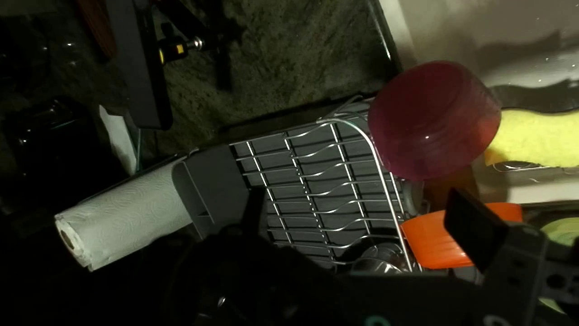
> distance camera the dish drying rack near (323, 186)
21.0 in.
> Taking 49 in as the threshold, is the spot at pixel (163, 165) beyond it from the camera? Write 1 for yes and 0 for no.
0
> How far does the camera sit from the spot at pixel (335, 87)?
19.3 in.
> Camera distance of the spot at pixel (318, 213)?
22.2 in.
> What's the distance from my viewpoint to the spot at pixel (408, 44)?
17.3 in.
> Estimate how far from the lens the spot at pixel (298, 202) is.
22.9 in.
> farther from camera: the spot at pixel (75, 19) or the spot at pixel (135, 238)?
The spot at pixel (75, 19).
